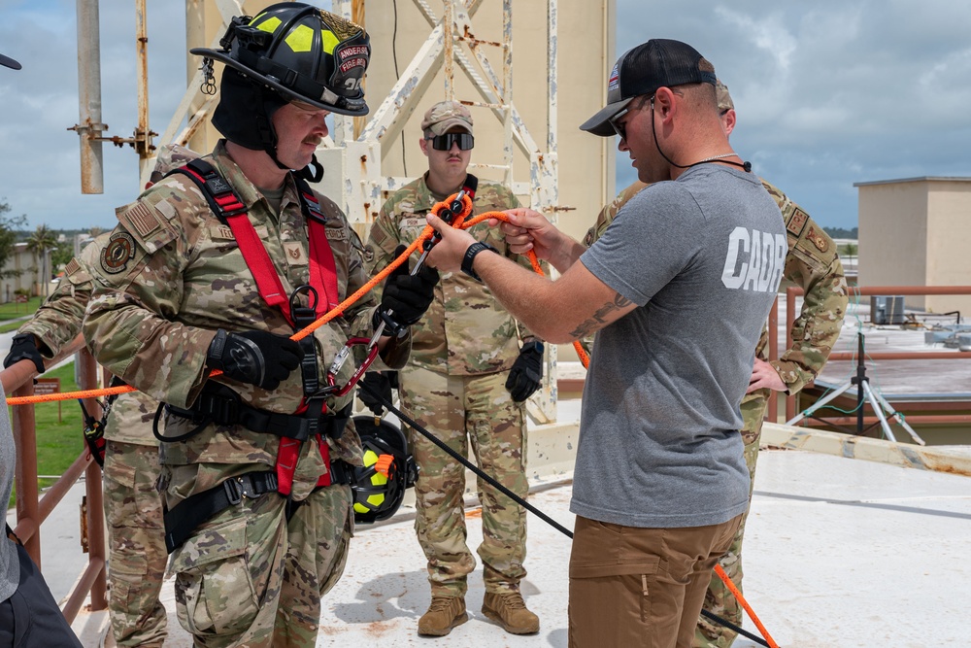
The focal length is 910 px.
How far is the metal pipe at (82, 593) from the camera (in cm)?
405.5
